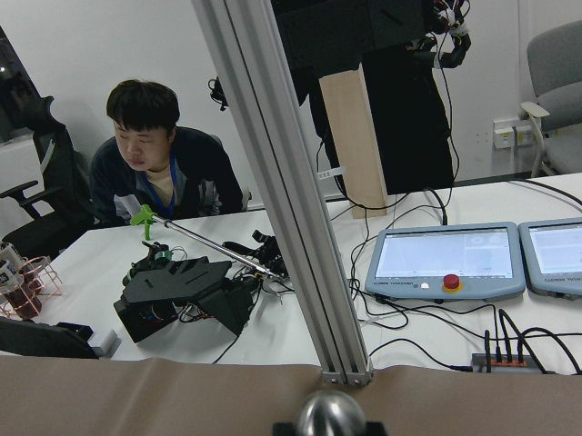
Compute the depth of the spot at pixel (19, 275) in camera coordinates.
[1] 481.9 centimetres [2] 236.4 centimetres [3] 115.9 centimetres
[3]

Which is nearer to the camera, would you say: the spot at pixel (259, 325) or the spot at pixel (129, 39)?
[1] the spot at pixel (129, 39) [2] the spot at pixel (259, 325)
[2]

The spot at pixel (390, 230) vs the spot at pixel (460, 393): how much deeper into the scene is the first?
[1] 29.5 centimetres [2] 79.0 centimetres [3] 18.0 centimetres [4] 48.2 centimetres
[4]

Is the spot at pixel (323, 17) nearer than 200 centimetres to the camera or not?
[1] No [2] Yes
[2]

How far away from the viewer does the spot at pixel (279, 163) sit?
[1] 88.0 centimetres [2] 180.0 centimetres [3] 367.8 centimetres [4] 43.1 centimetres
[4]

